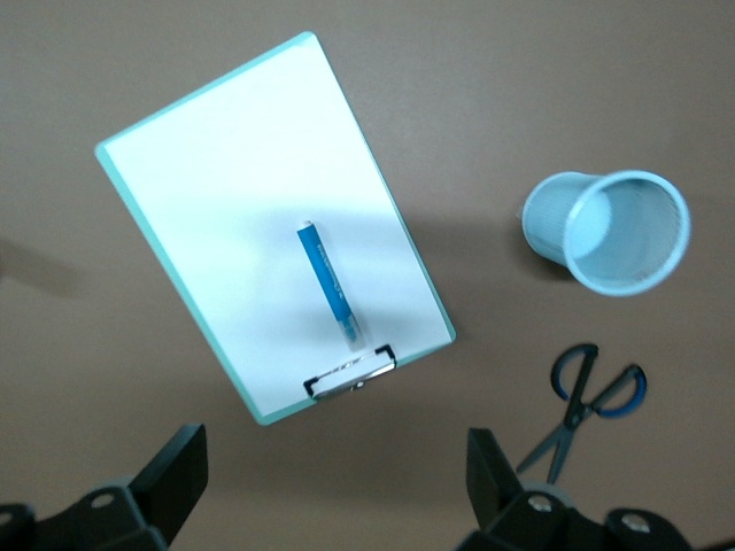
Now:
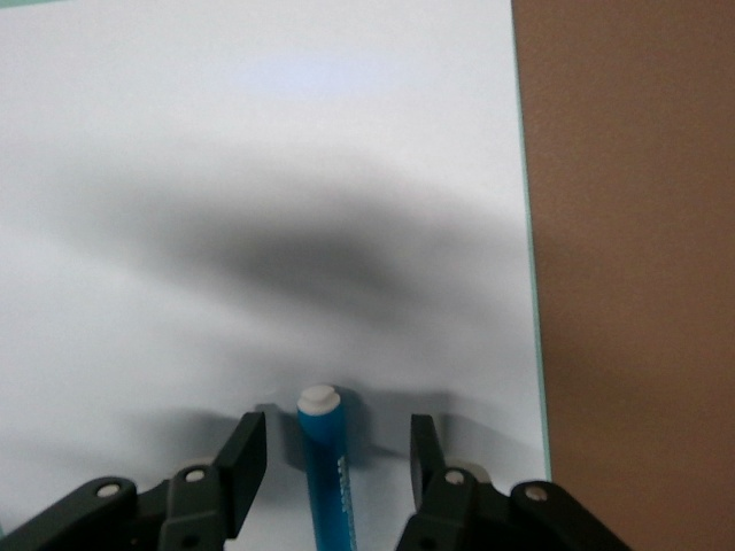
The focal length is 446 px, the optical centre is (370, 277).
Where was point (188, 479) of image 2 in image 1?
on the gripper
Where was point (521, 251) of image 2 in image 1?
[362, 144]
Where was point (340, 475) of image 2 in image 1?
[320, 252]
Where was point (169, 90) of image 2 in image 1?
[215, 126]
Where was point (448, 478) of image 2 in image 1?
on the gripper
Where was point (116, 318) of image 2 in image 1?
[221, 218]
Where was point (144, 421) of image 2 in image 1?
[242, 257]
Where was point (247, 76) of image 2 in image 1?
[240, 112]
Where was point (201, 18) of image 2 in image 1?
[218, 98]
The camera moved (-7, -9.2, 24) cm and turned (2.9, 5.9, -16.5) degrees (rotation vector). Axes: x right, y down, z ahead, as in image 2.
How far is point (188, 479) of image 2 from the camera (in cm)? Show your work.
Same point in image 1: it moves with the camera, so can't triangulate
Estimated depth ~ 11.3 cm
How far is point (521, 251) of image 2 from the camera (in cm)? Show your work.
Same point in image 1: (362, 144)
Lens distortion: small
With the camera's turn undone = (362, 144) rotated by (-2.9, -5.9, 16.5) degrees = (352, 164)
Disparity in x = 352 - 521 = -169 px
Pixels from centre = 352 - 370 = -18 px
Depth = (focal length * move right - pixels from centre * move ahead) / disparity = (446 * (-7) - (-18) * 24) / (-169) = (-3122 - (-432)) / (-169) = -2690 / (-169) = 15.9 cm
